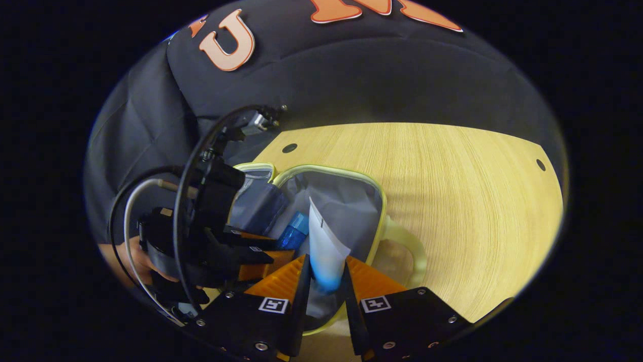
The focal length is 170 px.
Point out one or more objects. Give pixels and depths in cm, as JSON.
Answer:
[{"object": "white-and-blue tube", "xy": [325, 246], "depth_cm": 11.5}, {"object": "light wooden table", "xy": [452, 191], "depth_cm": 24.6}, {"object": "pale yellow handle", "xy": [409, 246], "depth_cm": 20.8}, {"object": "bottle", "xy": [292, 235], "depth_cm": 25.3}, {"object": "suitcase", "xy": [376, 201], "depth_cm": 24.2}]

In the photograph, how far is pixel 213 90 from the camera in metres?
0.464

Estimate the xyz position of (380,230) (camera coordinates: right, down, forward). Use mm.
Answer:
(69, 65, 175)

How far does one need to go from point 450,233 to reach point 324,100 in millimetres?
484

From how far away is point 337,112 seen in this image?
470 mm

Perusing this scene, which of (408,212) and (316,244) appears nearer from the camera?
(316,244)

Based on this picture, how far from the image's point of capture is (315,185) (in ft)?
1.103

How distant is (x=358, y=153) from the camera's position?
410 millimetres

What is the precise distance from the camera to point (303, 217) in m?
0.270

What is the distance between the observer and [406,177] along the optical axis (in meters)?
0.310

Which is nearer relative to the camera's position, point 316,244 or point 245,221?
point 316,244

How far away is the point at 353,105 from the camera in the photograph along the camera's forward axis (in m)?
0.425

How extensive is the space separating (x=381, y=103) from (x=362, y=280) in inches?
17.93

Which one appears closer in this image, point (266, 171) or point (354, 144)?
point (266, 171)

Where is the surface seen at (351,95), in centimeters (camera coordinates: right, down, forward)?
(8.1, -26.9, 39.1)

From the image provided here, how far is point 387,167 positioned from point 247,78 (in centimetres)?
53.0

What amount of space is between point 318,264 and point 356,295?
0.047 m

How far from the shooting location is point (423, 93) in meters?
0.299
